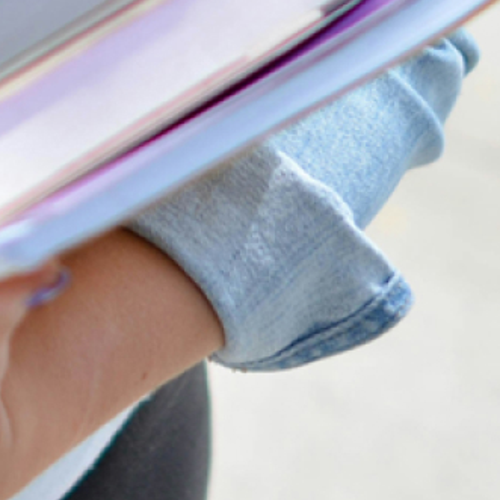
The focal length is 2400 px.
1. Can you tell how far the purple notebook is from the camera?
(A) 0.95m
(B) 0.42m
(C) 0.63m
(C)
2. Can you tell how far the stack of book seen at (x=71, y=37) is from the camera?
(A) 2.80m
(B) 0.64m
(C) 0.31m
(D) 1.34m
(B)
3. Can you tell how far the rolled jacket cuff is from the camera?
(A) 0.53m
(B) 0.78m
(B)
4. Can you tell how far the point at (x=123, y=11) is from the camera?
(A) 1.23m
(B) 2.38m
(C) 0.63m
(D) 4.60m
(C)
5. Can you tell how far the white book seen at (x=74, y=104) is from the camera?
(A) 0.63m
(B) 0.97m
(A)
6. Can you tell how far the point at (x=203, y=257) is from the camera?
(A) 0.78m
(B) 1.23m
(A)
